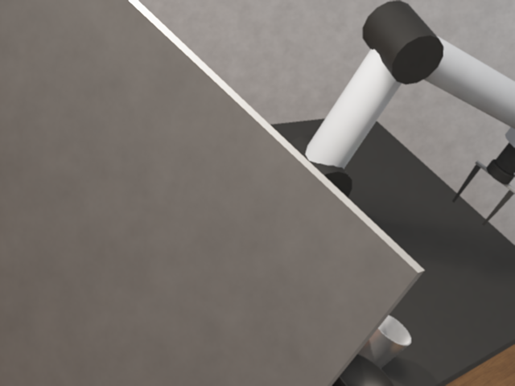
How much distance separates the camera from point (356, 103), in m?
=> Close to 2.42 m.
How much distance separates the camera from the cup at (386, 342), in m?
=> 2.30 m.
Say how far point (388, 328) is from point (282, 356). (Unit: m)
=> My estimate is 0.73 m.
